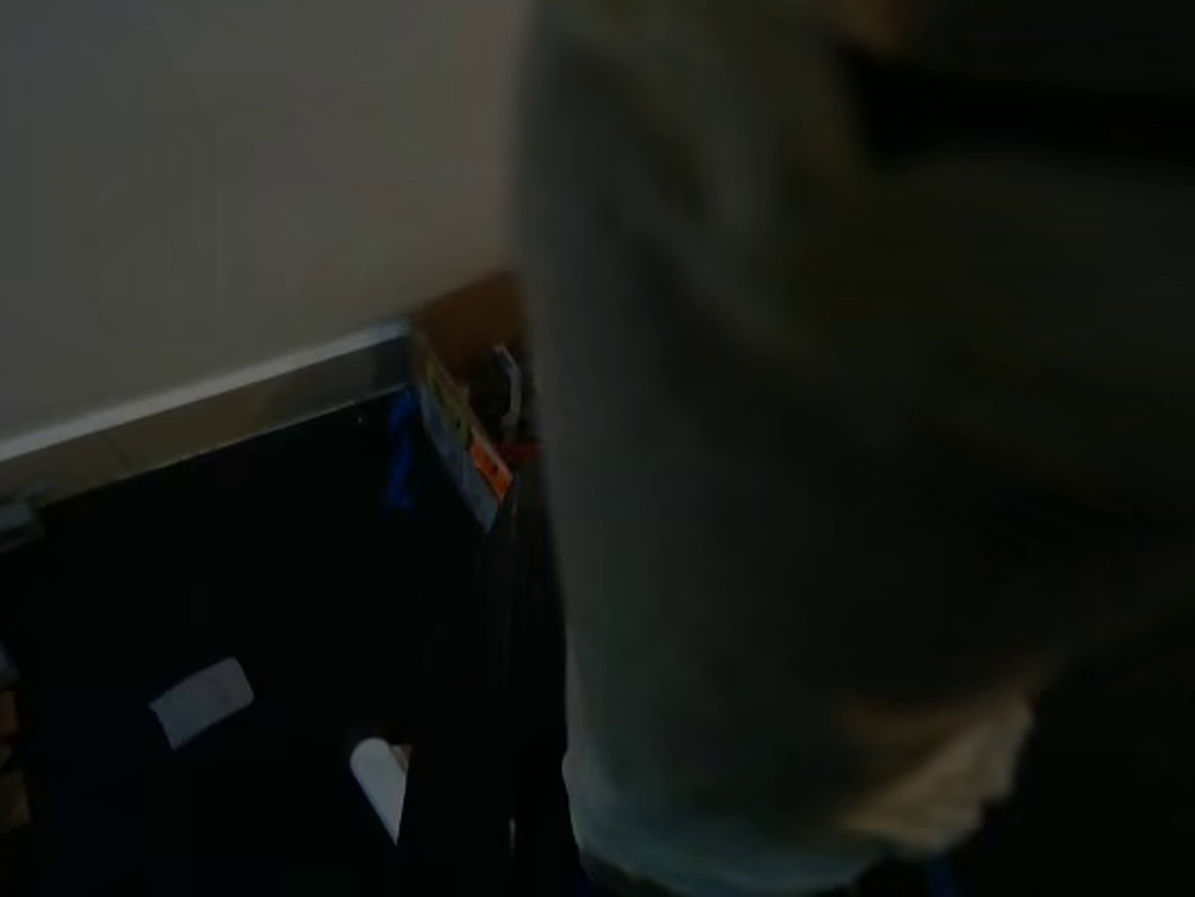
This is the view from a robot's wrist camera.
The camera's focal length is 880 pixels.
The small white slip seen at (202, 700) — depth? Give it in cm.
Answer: Around 67.7 cm
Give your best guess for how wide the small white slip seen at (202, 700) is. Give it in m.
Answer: Around 0.045 m
